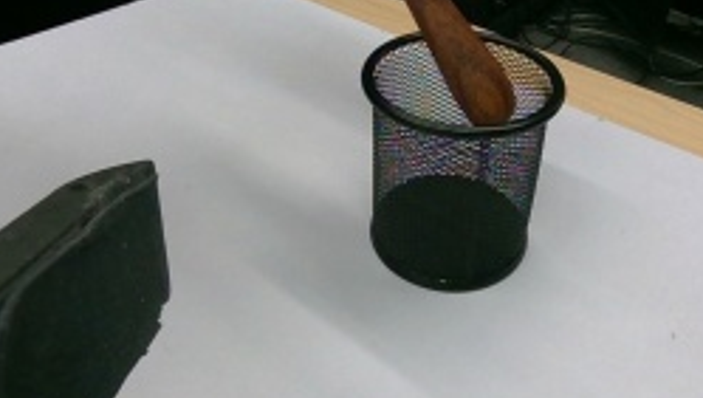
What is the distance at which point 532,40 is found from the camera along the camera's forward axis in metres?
1.797

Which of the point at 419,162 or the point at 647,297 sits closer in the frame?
the point at 419,162

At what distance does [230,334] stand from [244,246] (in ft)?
0.177

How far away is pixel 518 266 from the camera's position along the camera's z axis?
1.017 ft

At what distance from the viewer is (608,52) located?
1.756 metres

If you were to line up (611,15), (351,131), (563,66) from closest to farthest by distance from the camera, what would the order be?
(351,131)
(563,66)
(611,15)

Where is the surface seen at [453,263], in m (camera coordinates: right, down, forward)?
(0.049, 0.031, 0.293)

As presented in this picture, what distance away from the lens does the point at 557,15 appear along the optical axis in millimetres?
1926

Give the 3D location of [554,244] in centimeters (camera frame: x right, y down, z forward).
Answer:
(10.8, 2.4, 32.0)

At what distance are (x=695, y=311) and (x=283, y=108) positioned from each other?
0.277 m

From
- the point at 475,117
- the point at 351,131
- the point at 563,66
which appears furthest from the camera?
the point at 563,66

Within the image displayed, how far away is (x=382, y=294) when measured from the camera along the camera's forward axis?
0.984 feet

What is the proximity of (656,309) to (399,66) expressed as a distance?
0.169 m

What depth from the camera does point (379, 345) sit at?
278 mm

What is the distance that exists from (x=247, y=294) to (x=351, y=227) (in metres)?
0.066

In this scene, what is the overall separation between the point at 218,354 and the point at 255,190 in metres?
0.108

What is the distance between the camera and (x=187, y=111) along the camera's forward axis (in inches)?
16.61

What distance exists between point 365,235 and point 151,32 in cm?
29.4

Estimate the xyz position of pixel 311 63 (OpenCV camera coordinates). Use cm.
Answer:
(-3.0, -10.4, 46.9)

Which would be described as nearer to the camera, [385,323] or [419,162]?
[419,162]

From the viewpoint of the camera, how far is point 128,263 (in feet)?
0.258

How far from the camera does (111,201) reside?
7.5 centimetres

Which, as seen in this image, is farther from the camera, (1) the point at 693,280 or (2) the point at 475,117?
(1) the point at 693,280
